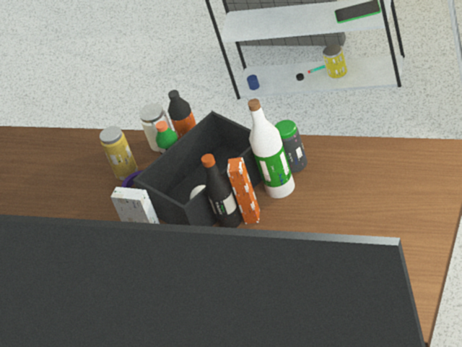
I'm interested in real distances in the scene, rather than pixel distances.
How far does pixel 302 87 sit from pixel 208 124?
4.606 ft

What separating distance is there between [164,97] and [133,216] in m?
1.747

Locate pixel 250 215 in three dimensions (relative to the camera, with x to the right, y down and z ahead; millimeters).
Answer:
(49, 105, 3319)

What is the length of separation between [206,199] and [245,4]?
5.960 ft

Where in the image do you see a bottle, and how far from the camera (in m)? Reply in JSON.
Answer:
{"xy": [220, 195], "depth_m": 3.257}

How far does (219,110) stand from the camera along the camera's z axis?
16.084 ft

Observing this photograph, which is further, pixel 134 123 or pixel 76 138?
pixel 134 123

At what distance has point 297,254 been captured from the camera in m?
2.742

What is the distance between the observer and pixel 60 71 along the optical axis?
532.9cm

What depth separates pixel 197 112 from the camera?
492.6cm

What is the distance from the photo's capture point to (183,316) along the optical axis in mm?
3038

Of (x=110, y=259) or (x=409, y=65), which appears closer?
(x=110, y=259)

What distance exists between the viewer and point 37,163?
3725 mm

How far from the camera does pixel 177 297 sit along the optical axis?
2.989 meters

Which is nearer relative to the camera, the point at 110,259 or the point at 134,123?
the point at 110,259

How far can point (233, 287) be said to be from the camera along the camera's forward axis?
289.6 centimetres

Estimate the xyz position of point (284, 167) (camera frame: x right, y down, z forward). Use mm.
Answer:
(135, -16, 3324)

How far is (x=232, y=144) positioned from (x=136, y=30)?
197.3cm
